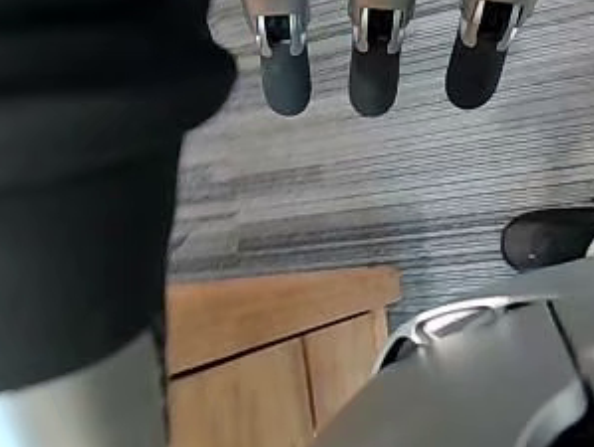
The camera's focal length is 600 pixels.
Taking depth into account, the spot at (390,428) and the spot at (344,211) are 55 centimetres apart.
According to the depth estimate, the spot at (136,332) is 7 centimetres from the camera.
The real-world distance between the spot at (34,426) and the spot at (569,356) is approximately 9 centimetres.
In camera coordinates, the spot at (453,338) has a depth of 12 centimetres.
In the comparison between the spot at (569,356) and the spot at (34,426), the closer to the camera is the spot at (34,426).
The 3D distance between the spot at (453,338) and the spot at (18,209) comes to 9 centimetres.
